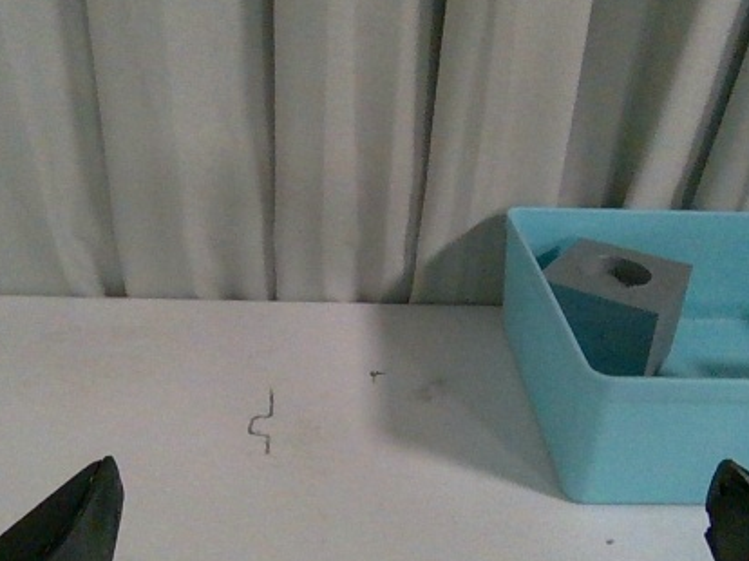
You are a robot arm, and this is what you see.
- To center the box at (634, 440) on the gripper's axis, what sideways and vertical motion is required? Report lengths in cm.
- 16.4 cm to the right, 20.0 cm down
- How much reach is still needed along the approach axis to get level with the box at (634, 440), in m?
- approximately 0.246 m
